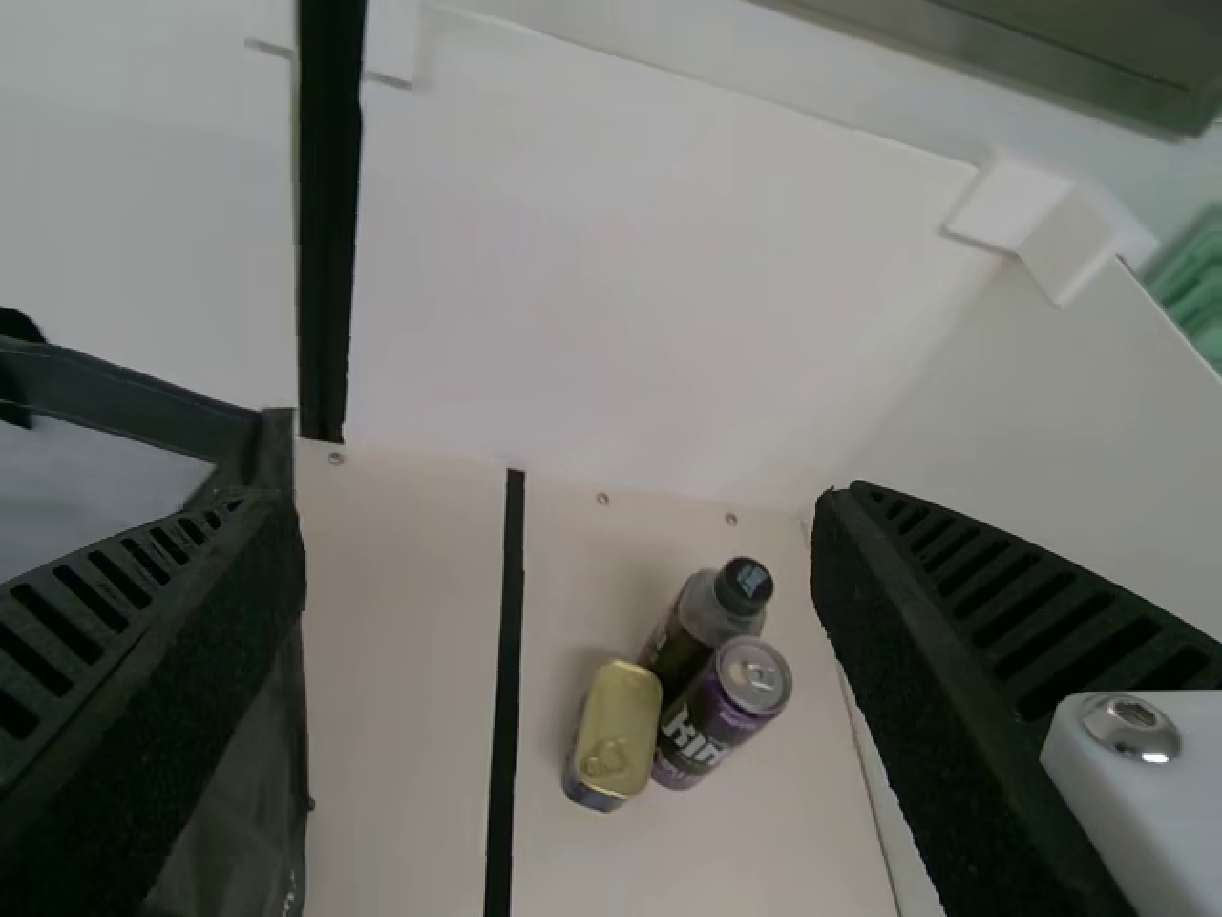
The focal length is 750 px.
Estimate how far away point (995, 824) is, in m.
0.06
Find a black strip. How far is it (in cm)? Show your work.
Location: (319, 214)
Edge pixels: (300, 221), (356, 221)
Apparent span = 356 - 300 = 56 px
Physical span: about 3.9 cm
Distance = focal length * physical span / apparent span = 750 * 3.9 / 56 = 52.2 cm
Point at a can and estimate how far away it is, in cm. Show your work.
Location: (739, 692)
Edge pixels: (686, 689), (745, 741)
Apparent span = sqrt((745 - 686)^2 + (741 - 689)^2) = 79 px
Physical span: about 5.1 cm
Distance = focal length * physical span / apparent span = 750 * 5.1 / 79 = 48.4 cm
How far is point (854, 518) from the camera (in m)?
0.10
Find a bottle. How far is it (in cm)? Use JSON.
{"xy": [718, 606], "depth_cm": 53.6}
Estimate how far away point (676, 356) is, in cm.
64.3
